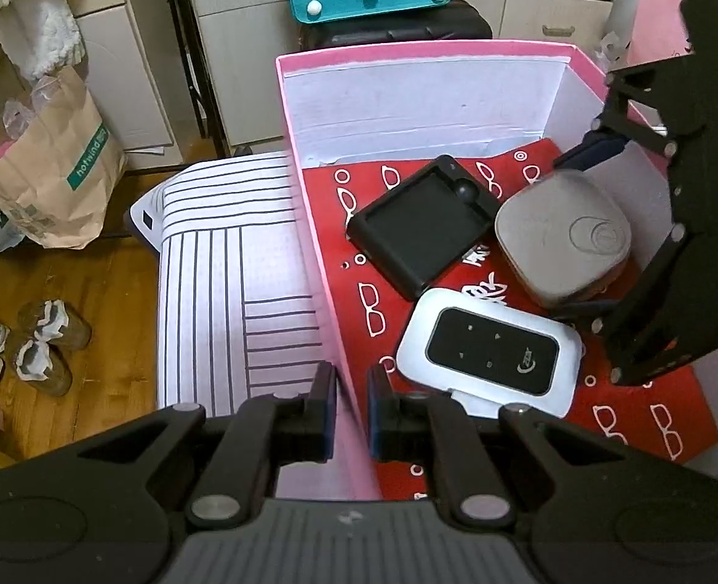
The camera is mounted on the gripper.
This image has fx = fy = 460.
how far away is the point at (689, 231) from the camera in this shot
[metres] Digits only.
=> 0.15
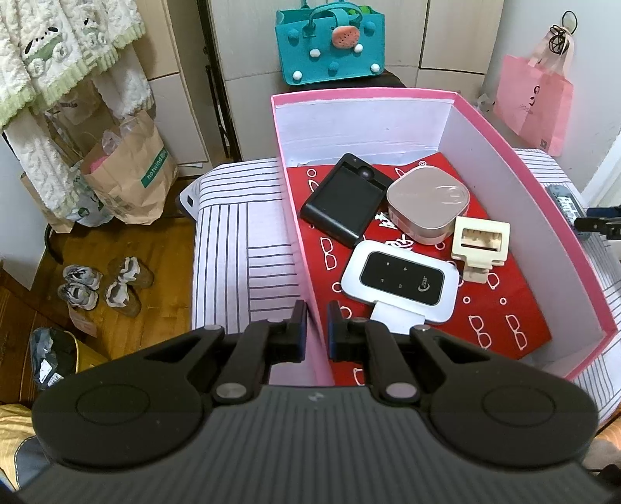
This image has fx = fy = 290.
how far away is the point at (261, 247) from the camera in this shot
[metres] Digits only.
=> 0.28
